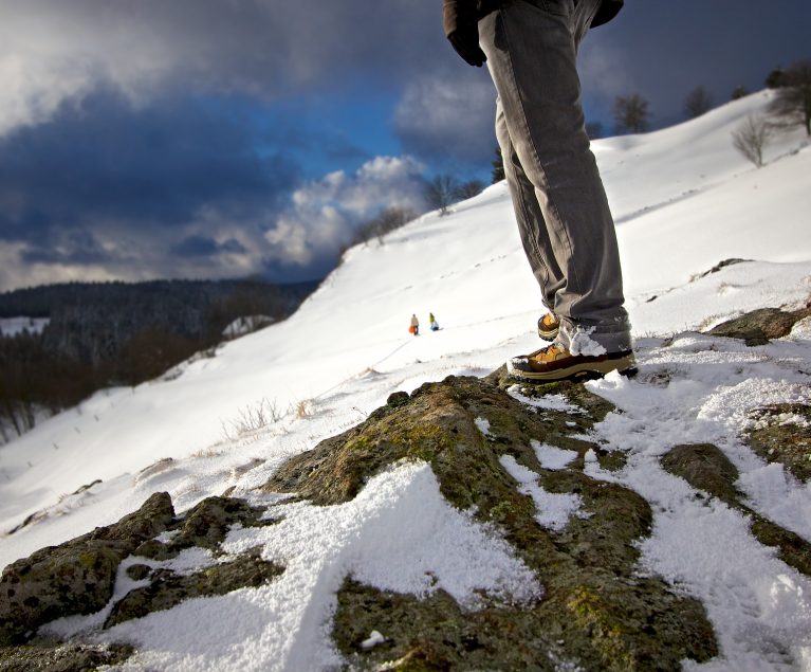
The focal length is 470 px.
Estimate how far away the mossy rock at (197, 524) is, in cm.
128.4
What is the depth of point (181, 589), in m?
1.034
